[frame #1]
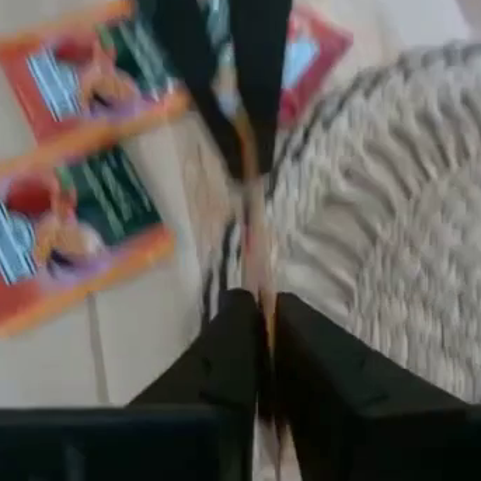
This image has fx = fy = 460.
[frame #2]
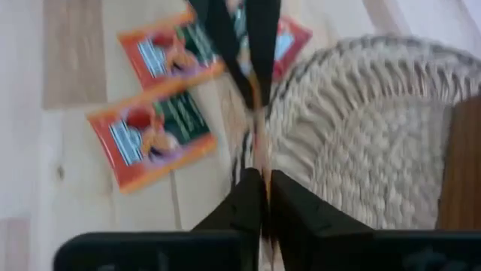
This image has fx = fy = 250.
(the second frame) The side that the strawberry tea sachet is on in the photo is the left.
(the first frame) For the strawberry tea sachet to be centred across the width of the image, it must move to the right.
